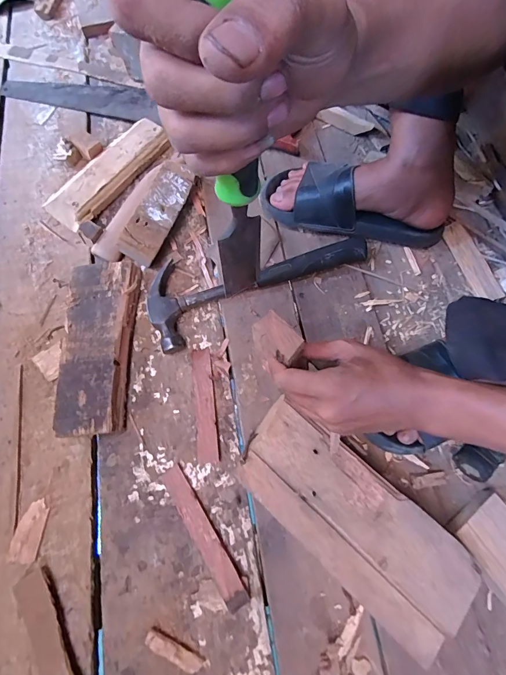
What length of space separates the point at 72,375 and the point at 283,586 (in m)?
0.33

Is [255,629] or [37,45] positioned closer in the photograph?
[255,629]

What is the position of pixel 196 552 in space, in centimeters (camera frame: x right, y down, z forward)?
(-6.3, 23.0, 44.7)

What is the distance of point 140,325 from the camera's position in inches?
20.22

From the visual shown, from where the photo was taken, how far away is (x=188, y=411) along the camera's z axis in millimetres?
488

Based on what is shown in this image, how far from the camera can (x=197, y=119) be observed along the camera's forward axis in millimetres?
145

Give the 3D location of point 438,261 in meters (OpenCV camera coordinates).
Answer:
(0.274, -0.119, 0.550)

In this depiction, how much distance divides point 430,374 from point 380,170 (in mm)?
277

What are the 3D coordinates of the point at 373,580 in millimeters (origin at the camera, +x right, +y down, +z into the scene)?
(117, 231, 409)

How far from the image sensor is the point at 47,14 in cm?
63.9

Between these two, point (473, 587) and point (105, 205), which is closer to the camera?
point (473, 587)

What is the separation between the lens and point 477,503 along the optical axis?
1.524 ft

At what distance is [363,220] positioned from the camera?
518mm

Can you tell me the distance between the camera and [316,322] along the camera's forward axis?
519 millimetres

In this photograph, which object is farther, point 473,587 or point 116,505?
point 116,505

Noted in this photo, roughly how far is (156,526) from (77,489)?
10.4 centimetres

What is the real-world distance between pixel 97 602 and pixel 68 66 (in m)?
0.83

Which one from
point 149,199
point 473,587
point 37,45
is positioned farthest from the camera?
point 37,45

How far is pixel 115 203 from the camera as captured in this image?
1.825ft

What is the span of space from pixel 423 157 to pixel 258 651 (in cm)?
58.2

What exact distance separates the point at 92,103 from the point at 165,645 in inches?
30.23

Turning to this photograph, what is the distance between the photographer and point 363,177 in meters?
0.47

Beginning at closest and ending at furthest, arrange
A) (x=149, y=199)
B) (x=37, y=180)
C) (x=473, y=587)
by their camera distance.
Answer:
(x=473, y=587) < (x=149, y=199) < (x=37, y=180)
